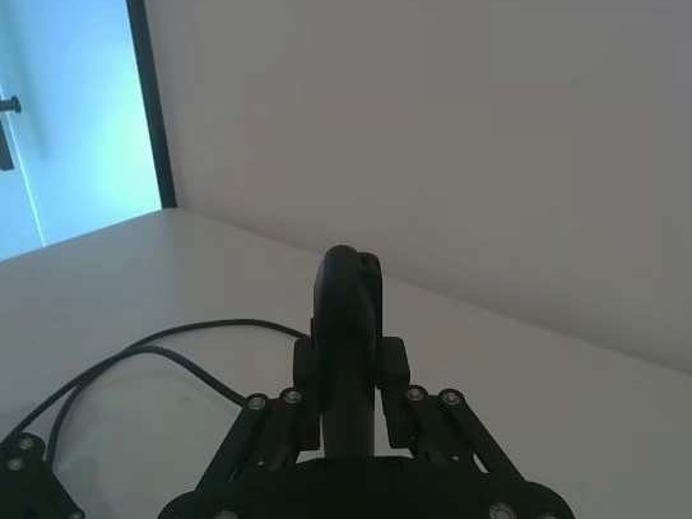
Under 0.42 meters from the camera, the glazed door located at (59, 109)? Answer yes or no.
no
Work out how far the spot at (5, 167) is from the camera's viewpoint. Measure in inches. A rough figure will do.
Measured from the camera, the spot at (5, 167) is 49 inches away.
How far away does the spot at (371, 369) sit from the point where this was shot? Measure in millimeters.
The spot at (371, 369) sits 160 millimeters from the camera.
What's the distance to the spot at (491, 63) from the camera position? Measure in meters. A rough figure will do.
The range from the camera to the spot at (491, 63) is 0.42 meters.
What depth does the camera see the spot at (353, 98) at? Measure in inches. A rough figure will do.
Seen from the camera, the spot at (353, 98) lies at a depth of 20 inches.
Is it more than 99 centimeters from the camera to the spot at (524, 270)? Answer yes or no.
no
